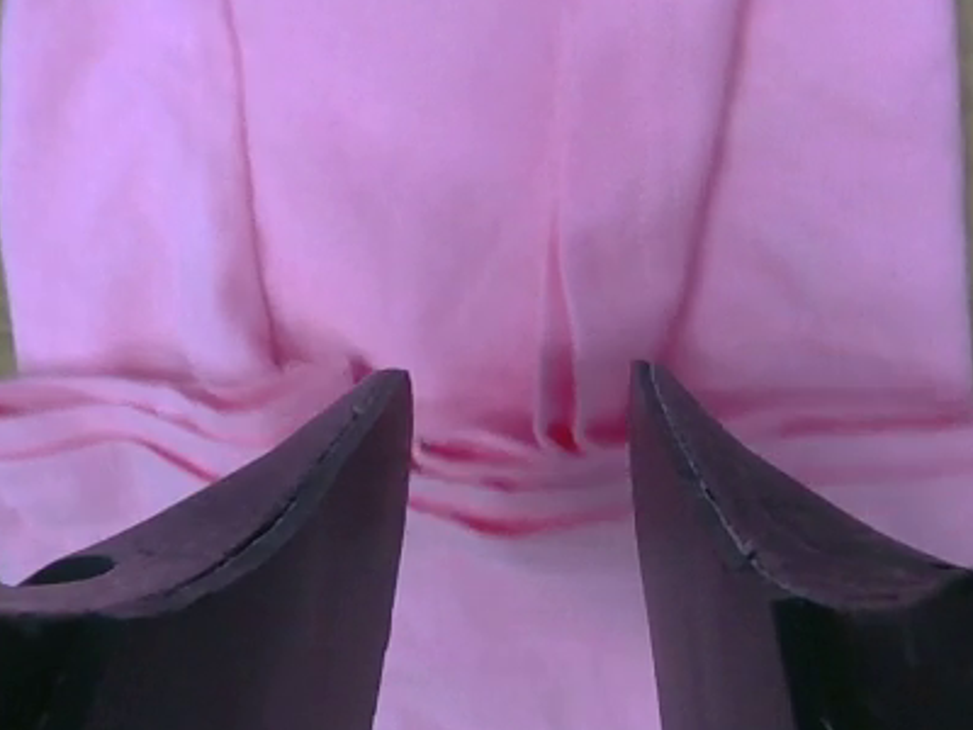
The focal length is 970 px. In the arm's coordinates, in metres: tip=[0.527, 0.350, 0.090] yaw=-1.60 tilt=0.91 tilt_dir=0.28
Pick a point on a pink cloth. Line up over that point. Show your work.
Pink cloth: pixel (480, 27)
Where the gripper would land: (600, 359)
Offset right in the picture ≈ -0.026 m
Offset up in the picture ≈ 0.066 m
Picture right, in the arm's axes = (cos(yaw), sin(yaw)) = (cos(-1.60), sin(-1.60)) = (-0.029, -1.000)
Picture up, in the arm's axes = (-sin(yaw), cos(yaw)) = (1.000, -0.029)
Move = offset right × picture right + offset up × picture up = -0.026 × (-0.029, -1.000) + 0.066 × (1.000, -0.029) = (0.067, 0.024) m
Goal = tip + move = (0.527, 0.350) + (0.067, 0.024) = (0.594, 0.374) m
Distance to move = √(0.067² + 0.024²) = 0.071 m
Lined up already (within 0.02 m)? 0.071 ≥ 0.02, so no
